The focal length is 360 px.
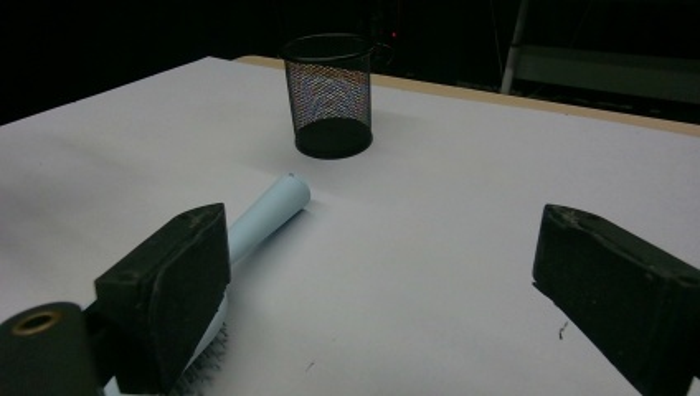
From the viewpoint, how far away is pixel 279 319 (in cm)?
21.3

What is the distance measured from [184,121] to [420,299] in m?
0.367

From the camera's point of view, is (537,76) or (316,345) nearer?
(316,345)

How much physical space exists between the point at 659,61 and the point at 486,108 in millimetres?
1388

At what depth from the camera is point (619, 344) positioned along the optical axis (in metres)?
0.065

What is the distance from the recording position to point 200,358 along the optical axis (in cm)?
19.6

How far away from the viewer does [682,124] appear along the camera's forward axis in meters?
0.417

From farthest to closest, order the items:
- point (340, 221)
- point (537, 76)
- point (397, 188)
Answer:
point (537, 76) → point (397, 188) → point (340, 221)

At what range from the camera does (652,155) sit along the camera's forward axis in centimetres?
33.5

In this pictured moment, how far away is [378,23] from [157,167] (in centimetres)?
190.4

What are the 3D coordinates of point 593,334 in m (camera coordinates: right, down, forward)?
(0.049, 0.027, 0.071)

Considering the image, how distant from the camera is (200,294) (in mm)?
75

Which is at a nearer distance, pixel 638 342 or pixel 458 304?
pixel 638 342

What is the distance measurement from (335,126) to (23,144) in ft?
1.215

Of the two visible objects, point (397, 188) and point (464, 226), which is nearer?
point (464, 226)

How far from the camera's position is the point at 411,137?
383 mm

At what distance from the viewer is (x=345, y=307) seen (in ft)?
0.715

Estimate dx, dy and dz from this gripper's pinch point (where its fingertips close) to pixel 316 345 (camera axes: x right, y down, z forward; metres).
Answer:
(-0.027, 0.076, 0.087)

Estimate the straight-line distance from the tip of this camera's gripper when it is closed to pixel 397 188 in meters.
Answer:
0.202

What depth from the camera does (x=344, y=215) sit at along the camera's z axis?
0.939ft

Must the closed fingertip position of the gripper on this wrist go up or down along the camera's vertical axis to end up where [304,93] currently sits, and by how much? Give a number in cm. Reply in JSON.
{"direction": "up", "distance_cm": 9.9}

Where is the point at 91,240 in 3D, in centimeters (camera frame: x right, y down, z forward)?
(-20.0, 3.3, 27.6)

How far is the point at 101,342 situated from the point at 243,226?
0.186 meters

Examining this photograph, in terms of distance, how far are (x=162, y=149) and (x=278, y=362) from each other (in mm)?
292

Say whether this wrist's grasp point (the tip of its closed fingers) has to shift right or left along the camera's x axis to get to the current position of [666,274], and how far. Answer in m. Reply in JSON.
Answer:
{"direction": "right", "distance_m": 0.041}

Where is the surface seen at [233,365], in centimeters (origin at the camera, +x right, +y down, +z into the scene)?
(-6.2, 9.0, 19.2)

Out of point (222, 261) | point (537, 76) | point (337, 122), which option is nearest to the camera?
point (222, 261)
